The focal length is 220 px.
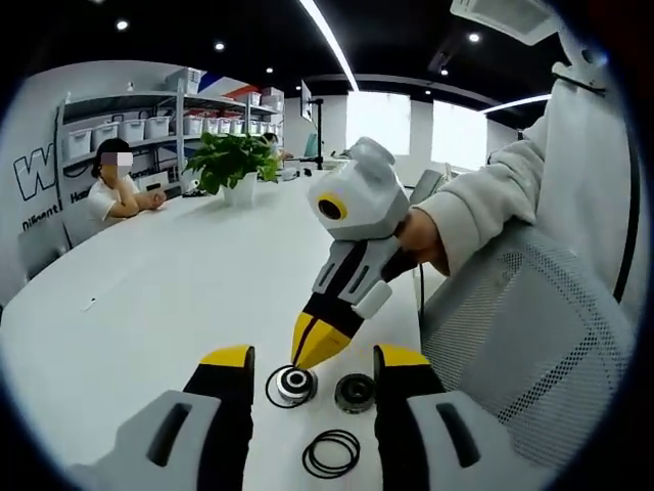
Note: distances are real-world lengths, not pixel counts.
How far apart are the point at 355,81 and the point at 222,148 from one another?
4.704 m

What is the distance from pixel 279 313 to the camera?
296 mm

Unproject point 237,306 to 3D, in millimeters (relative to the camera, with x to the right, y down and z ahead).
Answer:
(-130, 88, 305)

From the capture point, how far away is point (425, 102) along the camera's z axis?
160.61 inches

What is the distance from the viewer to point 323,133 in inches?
200.61

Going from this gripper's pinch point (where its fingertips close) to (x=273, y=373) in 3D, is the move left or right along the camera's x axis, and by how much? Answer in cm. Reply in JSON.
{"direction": "left", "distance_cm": 5.8}

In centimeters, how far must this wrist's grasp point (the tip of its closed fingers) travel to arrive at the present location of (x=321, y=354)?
4.8

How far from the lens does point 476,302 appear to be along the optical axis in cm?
21.1

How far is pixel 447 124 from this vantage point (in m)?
4.159

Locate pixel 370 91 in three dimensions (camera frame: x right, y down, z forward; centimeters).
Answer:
(123.2, -406.2, 436.8)

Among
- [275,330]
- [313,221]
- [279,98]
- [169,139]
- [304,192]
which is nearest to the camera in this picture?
[275,330]

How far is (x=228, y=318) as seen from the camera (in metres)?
0.279

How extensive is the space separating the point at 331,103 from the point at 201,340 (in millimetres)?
6018

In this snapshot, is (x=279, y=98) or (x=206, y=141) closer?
(x=206, y=141)

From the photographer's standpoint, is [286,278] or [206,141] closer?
[286,278]

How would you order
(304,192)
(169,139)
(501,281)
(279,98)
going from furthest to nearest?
(279,98) → (169,139) → (304,192) → (501,281)

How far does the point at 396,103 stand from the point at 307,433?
5.994 meters

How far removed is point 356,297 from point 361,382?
0.101 m

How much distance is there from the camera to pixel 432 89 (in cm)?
366.5

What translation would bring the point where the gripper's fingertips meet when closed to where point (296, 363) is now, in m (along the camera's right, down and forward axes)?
(-0.025, 0.036, 0.044)

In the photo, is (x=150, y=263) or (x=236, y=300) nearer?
(x=236, y=300)

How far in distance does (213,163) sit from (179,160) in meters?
1.898

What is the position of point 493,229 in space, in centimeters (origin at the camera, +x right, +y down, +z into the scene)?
(19.9, -2.3, 19.3)

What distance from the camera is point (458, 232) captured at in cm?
19.7

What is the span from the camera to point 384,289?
0.518 ft

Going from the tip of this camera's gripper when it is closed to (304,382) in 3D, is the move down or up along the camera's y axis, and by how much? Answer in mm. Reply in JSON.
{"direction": "down", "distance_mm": 72}

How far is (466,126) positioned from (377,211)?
619.7 cm
